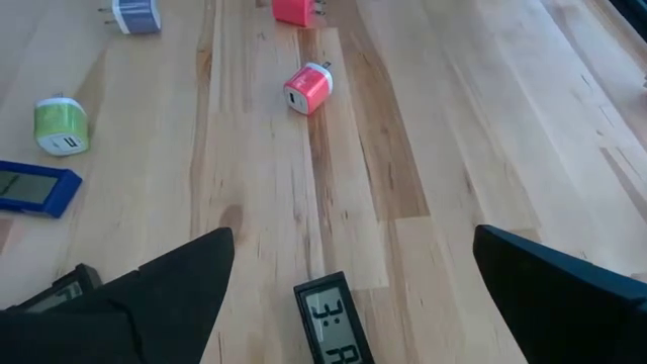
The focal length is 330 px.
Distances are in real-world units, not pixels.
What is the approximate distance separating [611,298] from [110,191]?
0.295 m

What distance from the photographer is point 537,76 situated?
0.345m

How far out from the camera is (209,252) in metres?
0.088

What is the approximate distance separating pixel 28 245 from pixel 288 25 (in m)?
0.302

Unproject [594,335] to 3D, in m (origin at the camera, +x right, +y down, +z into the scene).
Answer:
(0.053, 0.031, 0.065)

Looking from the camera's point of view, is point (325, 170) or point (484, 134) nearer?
point (325, 170)

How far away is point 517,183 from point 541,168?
1.23 inches

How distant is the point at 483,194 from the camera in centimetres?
27.2

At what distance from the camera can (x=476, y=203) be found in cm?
26.7

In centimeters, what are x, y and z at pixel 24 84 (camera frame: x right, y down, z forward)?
(-28.0, -8.8, 29.8)

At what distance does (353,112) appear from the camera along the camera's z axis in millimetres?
306

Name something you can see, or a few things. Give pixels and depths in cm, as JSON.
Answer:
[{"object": "small black display", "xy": [334, 329], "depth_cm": 20.4}]

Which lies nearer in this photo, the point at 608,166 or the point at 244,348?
the point at 244,348

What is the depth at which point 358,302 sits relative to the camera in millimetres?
224

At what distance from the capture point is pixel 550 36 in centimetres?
37.9

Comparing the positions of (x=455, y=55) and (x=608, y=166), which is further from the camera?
(x=455, y=55)

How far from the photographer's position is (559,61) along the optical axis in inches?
14.13

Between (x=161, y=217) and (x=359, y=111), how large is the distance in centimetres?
19.0
